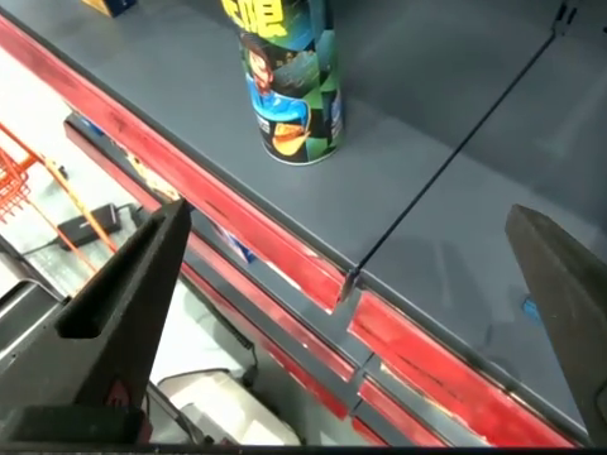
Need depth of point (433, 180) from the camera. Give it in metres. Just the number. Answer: 0.31
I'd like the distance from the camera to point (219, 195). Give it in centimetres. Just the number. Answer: 34
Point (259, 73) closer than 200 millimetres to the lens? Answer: No
